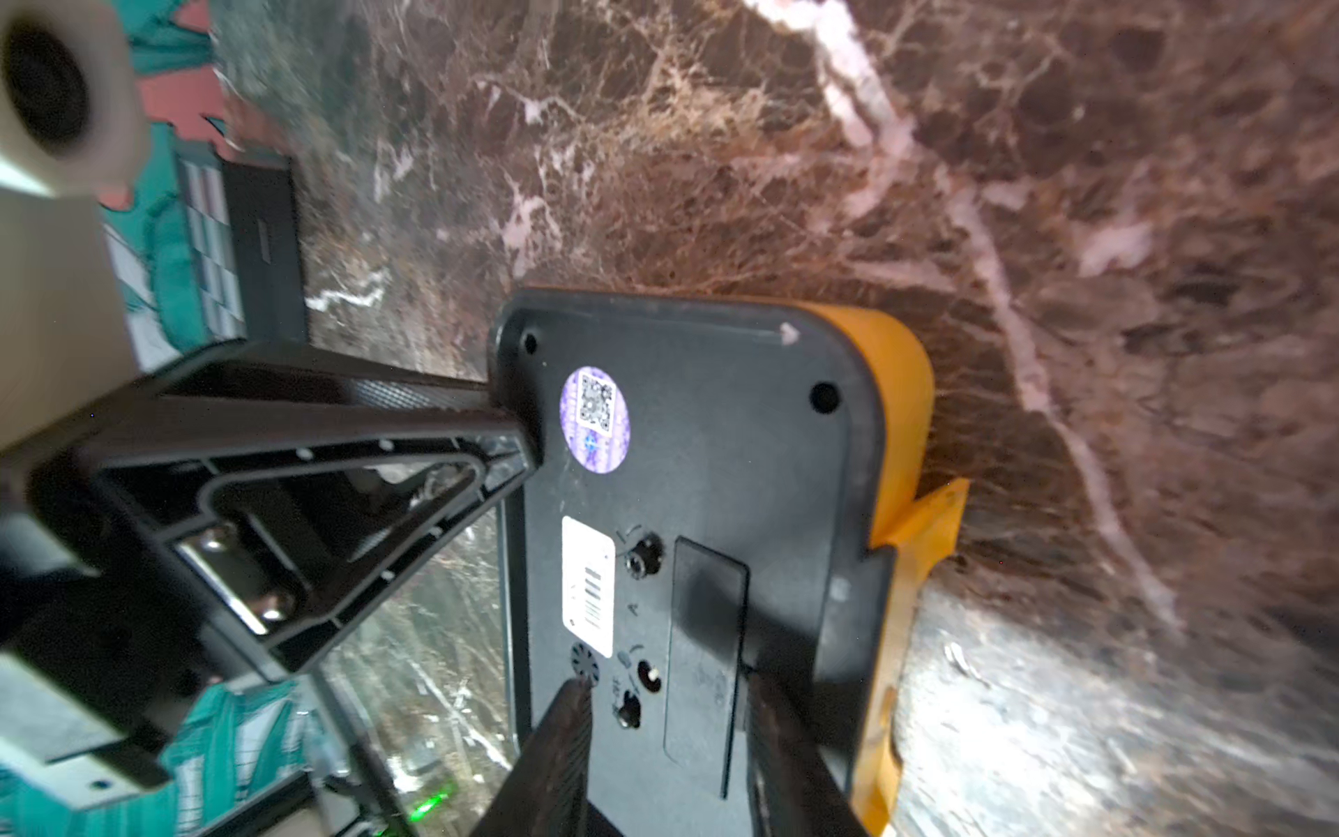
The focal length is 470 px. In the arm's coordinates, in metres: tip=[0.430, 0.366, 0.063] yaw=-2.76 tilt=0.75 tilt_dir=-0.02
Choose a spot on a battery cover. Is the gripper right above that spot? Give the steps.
Battery cover: pixel (708, 636)
Where the gripper would land: (694, 673)
Offset right in the picture ≈ 0.003 m
Offset up in the picture ≈ 0.010 m
Picture right, in the arm's axes = (cos(yaw), sin(yaw)) = (cos(-2.76), sin(-2.76)) = (-0.928, -0.372)
Picture up, in the arm's axes = (-sin(yaw), cos(yaw)) = (0.372, -0.928)
Move = offset right × picture right + offset up × picture up = 0.003 × (-0.928, -0.372) + 0.010 × (0.372, -0.928) = (0.001, -0.010) m
Goal = tip + move = (0.430, 0.366) + (0.001, -0.010) = (0.431, 0.356) m
Distance to move = √(0.001² + (-0.010)²) = 0.010 m
Lined up (within 0.02 m)? 0.010 < 0.02, so yes
